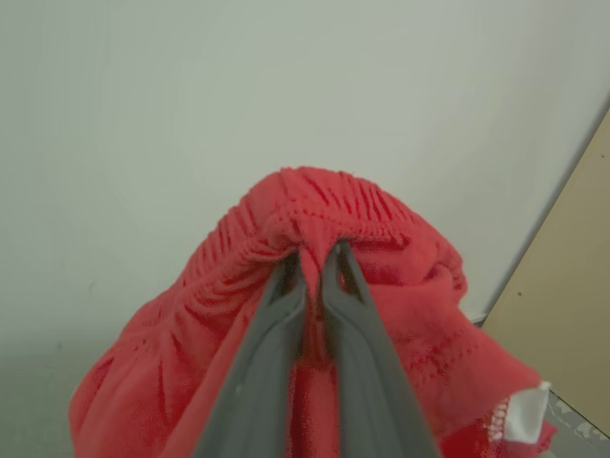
hey which is further back, pixel (433,154) or pixel (59,276)
Use a full sentence.
Between pixel (433,154) and pixel (59,276), the object deeper in the scene is pixel (433,154).

How far back from the lens is pixel (546,279)? Use a full sentence.
The camera is separated from pixel (546,279) by 120.5 cm.

Can you tell how far pixel (86,258) is from the camera? Use a full sentence.
Pixel (86,258) lies at roughly 48.4 cm from the camera.

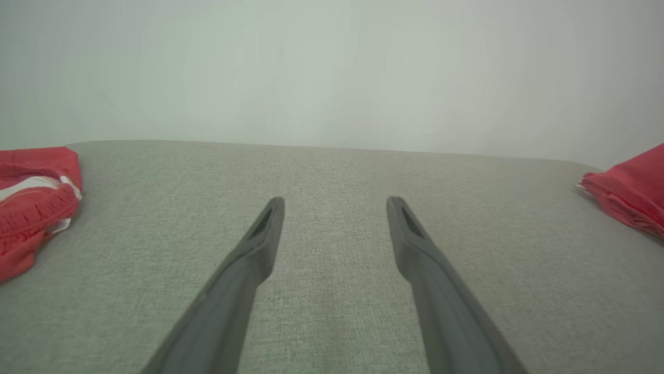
hey which is further back, pixel (306,215) or pixel (385,349)
Use a full sentence.
Between pixel (306,215) and pixel (385,349), the object deeper in the scene is pixel (306,215).

How far back from the lens is pixel (486,346)? Use a full sentence.
The camera is separated from pixel (486,346) by 5.2 cm.

Can you tell how far pixel (588,138) is from the camera? Use a full sentence.
Pixel (588,138) lies at roughly 69.2 cm from the camera.

